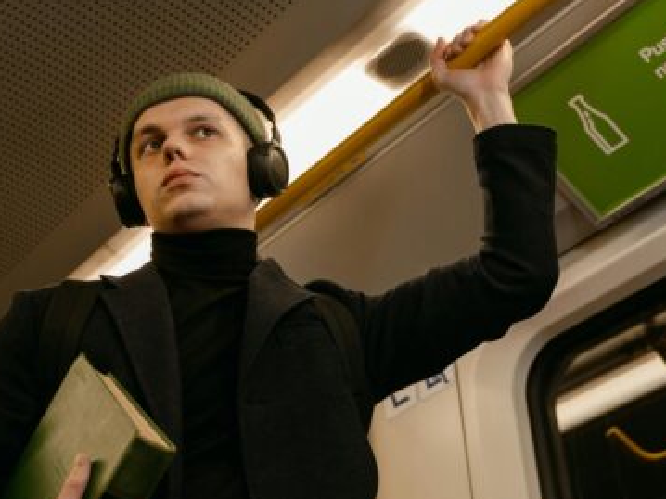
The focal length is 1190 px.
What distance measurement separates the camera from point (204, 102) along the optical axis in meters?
2.09

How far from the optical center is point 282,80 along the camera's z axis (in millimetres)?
2740

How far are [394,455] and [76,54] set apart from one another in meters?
1.17

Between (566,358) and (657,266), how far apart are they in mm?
357

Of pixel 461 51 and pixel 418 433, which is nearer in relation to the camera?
pixel 461 51

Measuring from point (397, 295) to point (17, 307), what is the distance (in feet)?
1.86

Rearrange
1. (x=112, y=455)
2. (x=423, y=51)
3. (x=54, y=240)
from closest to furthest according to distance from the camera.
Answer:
(x=112, y=455) < (x=423, y=51) < (x=54, y=240)

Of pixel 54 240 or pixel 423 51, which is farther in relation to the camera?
pixel 54 240

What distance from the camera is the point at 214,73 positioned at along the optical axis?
9.02ft

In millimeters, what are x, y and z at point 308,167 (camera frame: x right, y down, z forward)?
(-55, -191, 2853)

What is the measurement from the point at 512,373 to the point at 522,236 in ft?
3.02

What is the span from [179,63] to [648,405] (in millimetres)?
1282

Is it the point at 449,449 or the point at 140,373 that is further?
the point at 449,449

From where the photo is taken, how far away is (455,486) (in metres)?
2.64

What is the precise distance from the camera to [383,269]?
3.01 m

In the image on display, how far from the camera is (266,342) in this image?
1655 millimetres

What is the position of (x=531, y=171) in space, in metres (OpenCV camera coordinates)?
(0.31, -0.12, 1.86)

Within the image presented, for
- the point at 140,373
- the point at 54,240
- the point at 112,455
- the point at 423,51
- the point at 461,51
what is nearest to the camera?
the point at 112,455

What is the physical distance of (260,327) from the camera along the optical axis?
1651mm

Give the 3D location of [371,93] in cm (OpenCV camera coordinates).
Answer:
(9, -35, 276)

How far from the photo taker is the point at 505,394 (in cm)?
265

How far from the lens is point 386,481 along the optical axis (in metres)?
2.86

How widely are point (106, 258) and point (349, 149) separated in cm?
90
